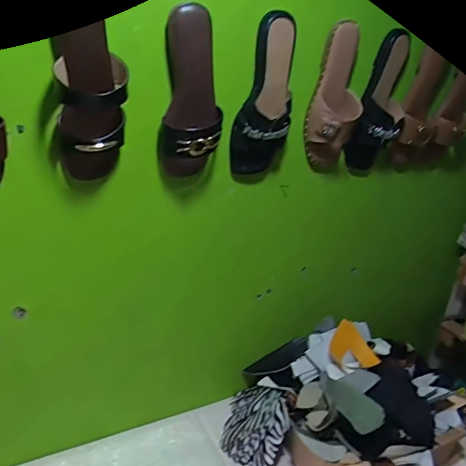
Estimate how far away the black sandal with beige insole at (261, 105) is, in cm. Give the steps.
Endpoints: (288, 12), (247, 176)
True size ≈ 27.1 cm
Apparent size = √((288 − 247)² + (176 − 12)²) = 169 px
Focal length ≈ 450 px
Distance from the camera = focal length × true size / apparent size = 450 × 27.1 / 169 = 72.2 cm
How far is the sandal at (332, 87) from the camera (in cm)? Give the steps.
Endpoints: (356, 23), (314, 170)
True size ≈ 26.3 cm
Apparent size = √((356 − 314)² + (170 − 23)²) = 153 px
Distance from the camera = focal length × true size / apparent size = 450 × 26.3 / 153 = 77.4 cm
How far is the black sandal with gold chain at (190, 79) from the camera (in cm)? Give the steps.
Endpoints: (197, 3), (186, 177)
True size ≈ 25.7 cm
Apparent size = √((197 − 186)² + (177 − 3)²) = 174 px
Distance from the camera = focal length × true size / apparent size = 450 × 25.7 / 174 = 66.5 cm
